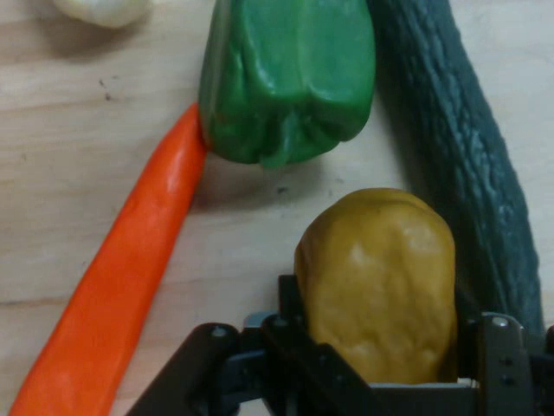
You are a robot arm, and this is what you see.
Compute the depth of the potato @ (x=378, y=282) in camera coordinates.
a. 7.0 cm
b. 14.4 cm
b
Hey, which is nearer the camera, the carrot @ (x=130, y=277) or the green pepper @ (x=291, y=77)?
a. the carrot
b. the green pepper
b
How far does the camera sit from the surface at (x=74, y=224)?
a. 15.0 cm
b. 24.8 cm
b
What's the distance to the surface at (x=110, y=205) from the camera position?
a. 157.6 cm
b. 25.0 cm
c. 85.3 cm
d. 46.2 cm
b
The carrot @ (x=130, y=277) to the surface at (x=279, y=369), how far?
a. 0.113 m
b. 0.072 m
a
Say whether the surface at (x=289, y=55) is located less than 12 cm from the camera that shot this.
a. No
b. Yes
a
